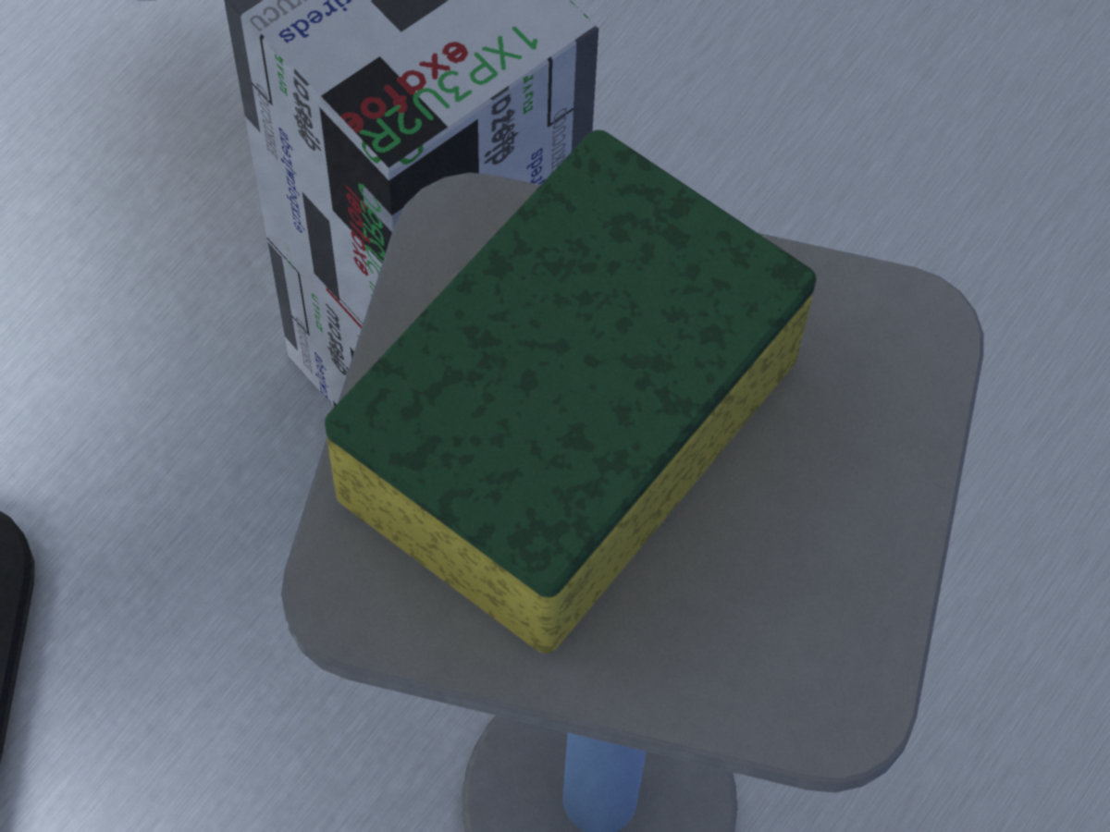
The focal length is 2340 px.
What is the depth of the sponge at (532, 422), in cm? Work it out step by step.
True size: about 9.8 cm
Endpoints: (417, 560), (715, 204)
Size in the image = sqrt((715 - 417)^2 + (560 - 204)^2) = 464 px
Depth = focal length * true size / size in the image = 2340 * 9.8 / 464 = 49.4 cm
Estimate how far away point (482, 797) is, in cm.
73.9
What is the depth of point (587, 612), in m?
0.494
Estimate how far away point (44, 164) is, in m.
0.848
